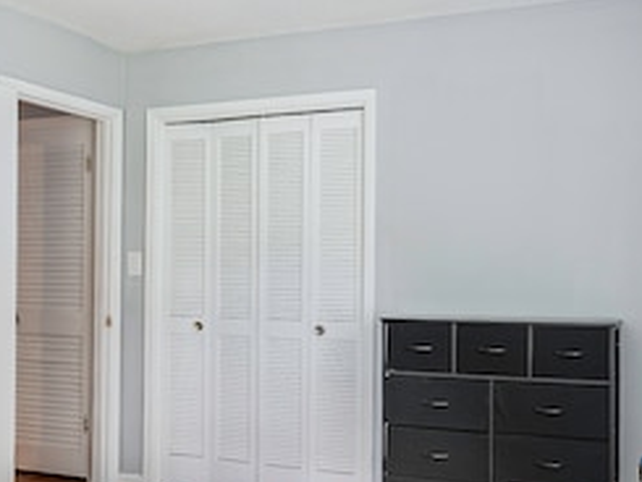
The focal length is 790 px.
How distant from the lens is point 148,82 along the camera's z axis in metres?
4.76

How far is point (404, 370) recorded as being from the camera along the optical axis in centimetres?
361

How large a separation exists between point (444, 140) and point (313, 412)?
5.17ft

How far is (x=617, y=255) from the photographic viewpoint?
357 cm

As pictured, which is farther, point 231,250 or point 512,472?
point 231,250

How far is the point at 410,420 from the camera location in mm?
3547

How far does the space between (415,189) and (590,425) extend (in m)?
1.45

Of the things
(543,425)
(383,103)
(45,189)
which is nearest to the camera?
(543,425)

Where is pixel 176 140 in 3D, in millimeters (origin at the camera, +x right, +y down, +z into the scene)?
(-830, -565, 4685)

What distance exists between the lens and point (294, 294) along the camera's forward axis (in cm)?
426

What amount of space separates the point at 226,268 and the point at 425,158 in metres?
1.29

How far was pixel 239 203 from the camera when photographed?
4453 millimetres

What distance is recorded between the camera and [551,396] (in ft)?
10.8

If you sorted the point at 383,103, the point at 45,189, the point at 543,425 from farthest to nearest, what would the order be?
the point at 45,189
the point at 383,103
the point at 543,425

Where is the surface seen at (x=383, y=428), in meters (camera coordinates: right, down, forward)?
(0.30, 0.89, 3.60)

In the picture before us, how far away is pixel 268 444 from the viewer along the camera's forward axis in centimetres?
426

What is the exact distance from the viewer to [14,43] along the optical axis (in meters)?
4.09

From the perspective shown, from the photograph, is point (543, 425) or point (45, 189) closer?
point (543, 425)

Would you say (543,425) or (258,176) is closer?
(543,425)

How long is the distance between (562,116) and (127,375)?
282cm

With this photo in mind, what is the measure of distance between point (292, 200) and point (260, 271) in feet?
1.39

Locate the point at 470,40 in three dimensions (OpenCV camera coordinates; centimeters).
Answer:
(74, -96, 395)

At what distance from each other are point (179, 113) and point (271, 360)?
1.51 meters
